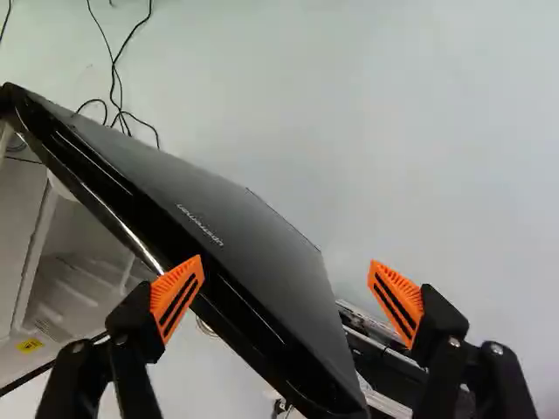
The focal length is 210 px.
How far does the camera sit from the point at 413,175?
2.931 feet

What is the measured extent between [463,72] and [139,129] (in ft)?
5.010

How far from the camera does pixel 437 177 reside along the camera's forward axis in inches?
34.70

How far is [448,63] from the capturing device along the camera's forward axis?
87.9 centimetres

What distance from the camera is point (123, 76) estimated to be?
1.057m

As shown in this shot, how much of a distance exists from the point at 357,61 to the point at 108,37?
4.267 feet

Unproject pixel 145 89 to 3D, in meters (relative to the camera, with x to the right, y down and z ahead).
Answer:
(-0.717, -0.650, 1.043)

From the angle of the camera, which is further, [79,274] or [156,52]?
[156,52]

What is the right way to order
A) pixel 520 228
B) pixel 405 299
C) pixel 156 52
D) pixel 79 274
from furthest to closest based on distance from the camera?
pixel 156 52 > pixel 520 228 > pixel 79 274 > pixel 405 299

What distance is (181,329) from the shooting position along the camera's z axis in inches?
38.44

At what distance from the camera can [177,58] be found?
1.023 metres

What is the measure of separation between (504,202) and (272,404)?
1.324m

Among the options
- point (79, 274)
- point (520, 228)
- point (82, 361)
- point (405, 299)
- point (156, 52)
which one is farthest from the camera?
point (156, 52)

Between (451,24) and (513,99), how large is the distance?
0.420m

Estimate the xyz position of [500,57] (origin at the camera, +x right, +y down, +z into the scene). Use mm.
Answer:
(922, -693, 852)

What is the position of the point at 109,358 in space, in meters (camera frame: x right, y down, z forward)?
(-0.085, 0.068, 0.097)

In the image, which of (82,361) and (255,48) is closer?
(82,361)

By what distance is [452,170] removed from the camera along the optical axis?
87.4 centimetres

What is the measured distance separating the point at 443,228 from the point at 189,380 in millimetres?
1334

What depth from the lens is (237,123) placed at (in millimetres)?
988

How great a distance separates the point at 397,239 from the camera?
89.7cm

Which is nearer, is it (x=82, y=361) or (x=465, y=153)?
(x=82, y=361)

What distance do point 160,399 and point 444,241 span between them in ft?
4.914
